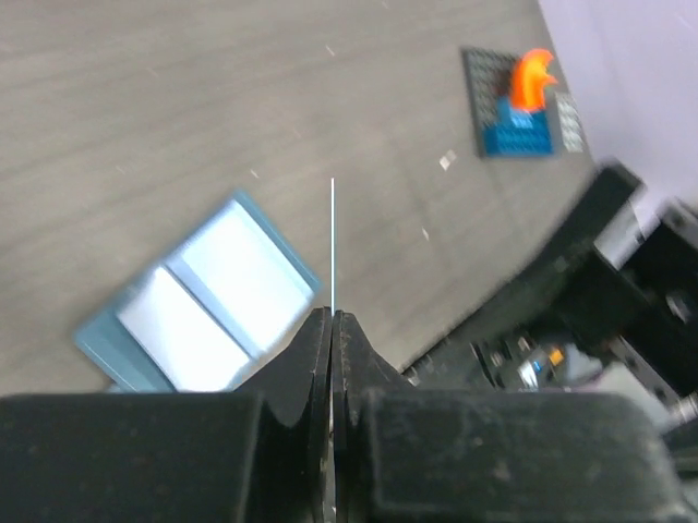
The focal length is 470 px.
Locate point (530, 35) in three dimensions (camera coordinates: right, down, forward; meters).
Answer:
(0.237, -0.295, 0.615)

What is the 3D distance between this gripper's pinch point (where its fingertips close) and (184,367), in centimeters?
20.3

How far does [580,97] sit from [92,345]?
699mm

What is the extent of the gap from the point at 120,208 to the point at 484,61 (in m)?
0.429

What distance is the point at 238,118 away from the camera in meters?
0.372

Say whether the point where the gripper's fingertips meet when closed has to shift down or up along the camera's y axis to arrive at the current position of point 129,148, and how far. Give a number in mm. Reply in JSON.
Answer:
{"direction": "up", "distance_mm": 97}

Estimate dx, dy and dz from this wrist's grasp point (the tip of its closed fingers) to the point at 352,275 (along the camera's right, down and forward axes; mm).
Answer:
(10, -7, 270)

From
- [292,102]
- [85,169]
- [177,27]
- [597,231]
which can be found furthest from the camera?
[292,102]

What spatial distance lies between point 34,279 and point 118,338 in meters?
0.061

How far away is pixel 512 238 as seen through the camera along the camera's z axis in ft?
1.813

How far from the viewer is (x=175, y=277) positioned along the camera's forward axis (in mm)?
322

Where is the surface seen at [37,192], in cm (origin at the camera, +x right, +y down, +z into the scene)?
(-19.6, -4.4, 28.9)

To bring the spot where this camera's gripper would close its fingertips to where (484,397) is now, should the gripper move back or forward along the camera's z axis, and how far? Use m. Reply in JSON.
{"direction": "back", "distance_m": 0.115}

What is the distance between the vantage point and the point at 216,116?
361 mm

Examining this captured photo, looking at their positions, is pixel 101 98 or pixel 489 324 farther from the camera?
pixel 101 98

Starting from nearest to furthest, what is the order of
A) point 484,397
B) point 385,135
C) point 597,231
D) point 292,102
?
1. point 484,397
2. point 597,231
3. point 292,102
4. point 385,135

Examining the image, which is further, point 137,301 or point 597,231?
point 137,301

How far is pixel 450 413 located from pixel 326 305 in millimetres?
368

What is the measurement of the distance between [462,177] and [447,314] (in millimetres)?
151

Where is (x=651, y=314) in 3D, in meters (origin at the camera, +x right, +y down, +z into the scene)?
(0.161, 0.028, 0.252)

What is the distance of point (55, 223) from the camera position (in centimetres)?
29.3

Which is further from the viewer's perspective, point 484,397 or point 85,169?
point 85,169

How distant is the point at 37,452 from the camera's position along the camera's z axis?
0.031 metres

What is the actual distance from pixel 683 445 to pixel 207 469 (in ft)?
0.778

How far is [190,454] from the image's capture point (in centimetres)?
3.1

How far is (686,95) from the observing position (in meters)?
0.598

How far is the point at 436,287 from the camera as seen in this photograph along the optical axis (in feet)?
1.564
